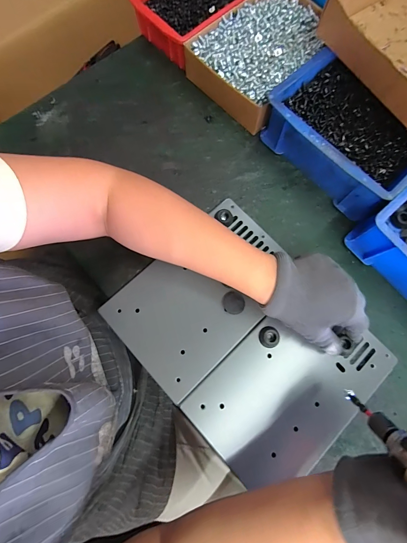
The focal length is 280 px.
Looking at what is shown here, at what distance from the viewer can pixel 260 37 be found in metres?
0.418

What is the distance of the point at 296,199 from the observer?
0.402 meters

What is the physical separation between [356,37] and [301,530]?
498 mm

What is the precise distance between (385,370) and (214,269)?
0.818 ft

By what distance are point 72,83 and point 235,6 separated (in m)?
0.289

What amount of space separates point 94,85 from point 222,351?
467 millimetres

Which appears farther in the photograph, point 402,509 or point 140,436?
point 140,436

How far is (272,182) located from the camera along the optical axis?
1.339 ft

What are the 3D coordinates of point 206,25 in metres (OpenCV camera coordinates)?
(0.005, -0.376, 0.400)

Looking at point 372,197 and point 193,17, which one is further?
point 193,17

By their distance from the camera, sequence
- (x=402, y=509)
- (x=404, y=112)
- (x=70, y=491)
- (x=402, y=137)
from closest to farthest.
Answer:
(x=402, y=509) < (x=70, y=491) < (x=404, y=112) < (x=402, y=137)

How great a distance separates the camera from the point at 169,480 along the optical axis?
1.482ft

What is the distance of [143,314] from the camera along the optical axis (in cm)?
35.7

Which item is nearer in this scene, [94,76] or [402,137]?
[402,137]

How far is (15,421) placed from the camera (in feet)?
0.749

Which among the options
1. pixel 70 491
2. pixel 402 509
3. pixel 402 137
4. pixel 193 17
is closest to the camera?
pixel 402 509

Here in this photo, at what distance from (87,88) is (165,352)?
0.439 metres

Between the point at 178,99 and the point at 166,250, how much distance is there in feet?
0.979

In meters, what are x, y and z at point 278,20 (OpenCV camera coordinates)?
(0.120, -0.402, 0.415)

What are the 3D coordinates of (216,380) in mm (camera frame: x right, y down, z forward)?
(16, 128, 341)

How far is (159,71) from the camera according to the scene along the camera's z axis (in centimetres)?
45.1

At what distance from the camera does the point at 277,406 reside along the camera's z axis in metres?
0.340

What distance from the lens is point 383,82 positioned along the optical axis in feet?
1.023
